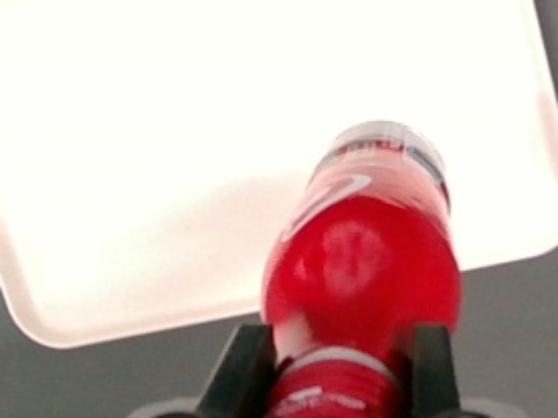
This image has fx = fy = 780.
What's the range from the camera to the point at (443, 390)?
A: 5 inches
B: 3 inches
Answer:
A
What's the range from the camera to the coke bottle @ (354, 285)?
A: 7 inches
B: 4 inches
Answer:
A
What's the range from the camera to the point at (160, 93)?
A: 13 inches
B: 19 inches
Answer:
B
What's the range from the camera to the point at (116, 360)?
A: 13 inches
B: 22 inches
Answer:
B
What's the range from the camera to the point at (409, 368)?
A: 11 inches
B: 6 inches
C: 3 inches
D: 2 inches
Answer:
B
What's the range from the camera to the point at (275, 380)?
A: 12 inches
B: 3 inches
C: 6 inches
Answer:
C
